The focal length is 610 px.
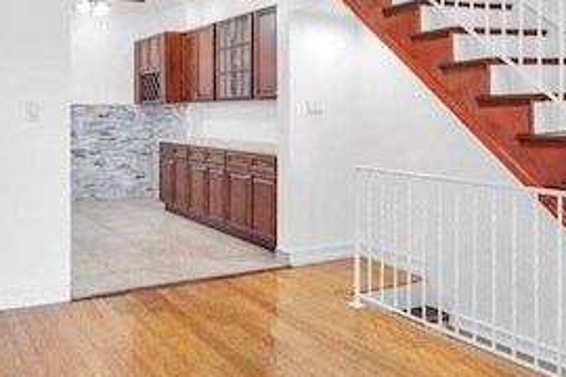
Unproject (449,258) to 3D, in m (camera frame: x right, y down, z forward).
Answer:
(1.28, 0.52, 5.10)

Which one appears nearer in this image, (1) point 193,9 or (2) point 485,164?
(2) point 485,164

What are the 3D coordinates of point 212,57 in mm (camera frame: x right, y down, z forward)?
(-823, -1517, 6813)

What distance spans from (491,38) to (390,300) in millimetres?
2042

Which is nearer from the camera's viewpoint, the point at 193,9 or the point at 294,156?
the point at 294,156

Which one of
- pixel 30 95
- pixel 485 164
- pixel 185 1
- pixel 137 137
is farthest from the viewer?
pixel 137 137

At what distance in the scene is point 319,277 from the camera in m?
4.90

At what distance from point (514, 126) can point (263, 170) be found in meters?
2.65

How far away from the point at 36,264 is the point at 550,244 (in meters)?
3.45

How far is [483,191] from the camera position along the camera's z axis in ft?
15.8

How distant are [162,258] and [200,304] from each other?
52.5 inches

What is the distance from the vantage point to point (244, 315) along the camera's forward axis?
3.98 metres

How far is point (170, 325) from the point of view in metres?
3.75

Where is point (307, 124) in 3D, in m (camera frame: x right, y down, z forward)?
(0.19, -0.57, 5.27)

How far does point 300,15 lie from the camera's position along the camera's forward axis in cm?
511

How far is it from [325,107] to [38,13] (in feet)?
8.39

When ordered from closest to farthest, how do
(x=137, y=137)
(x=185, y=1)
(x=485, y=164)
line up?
(x=485, y=164), (x=185, y=1), (x=137, y=137)

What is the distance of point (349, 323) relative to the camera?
3.89 meters

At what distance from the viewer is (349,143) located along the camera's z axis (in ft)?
18.3

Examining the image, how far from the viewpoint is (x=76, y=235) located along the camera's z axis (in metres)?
6.24

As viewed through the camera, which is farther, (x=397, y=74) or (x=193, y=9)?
(x=193, y=9)

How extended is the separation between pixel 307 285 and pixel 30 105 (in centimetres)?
237

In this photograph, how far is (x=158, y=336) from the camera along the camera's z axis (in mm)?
3584
